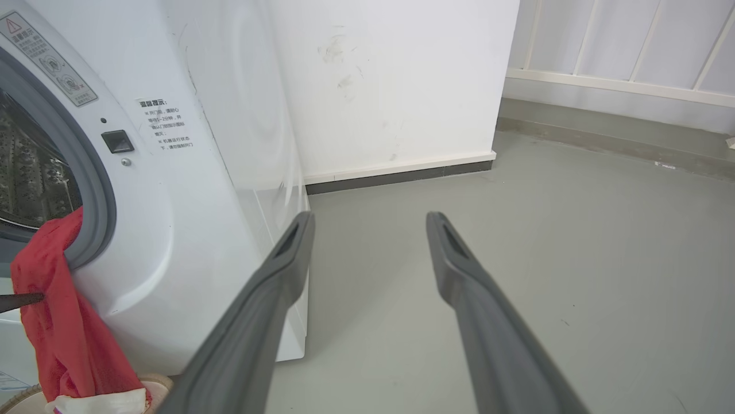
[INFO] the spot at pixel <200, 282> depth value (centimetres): 38
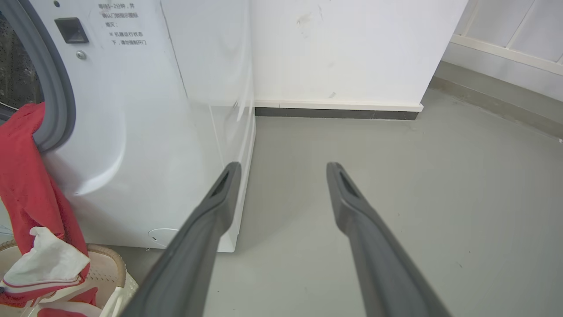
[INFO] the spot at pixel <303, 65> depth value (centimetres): 79
